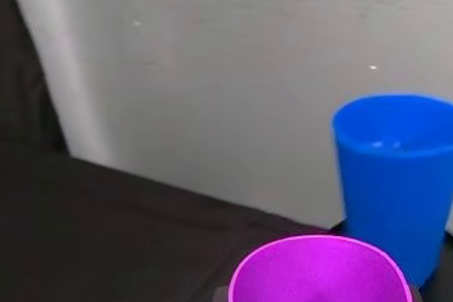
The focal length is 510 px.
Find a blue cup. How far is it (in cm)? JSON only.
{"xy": [404, 201], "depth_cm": 21.6}
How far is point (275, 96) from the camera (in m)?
0.77
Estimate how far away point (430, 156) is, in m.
0.20
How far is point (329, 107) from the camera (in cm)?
73.5
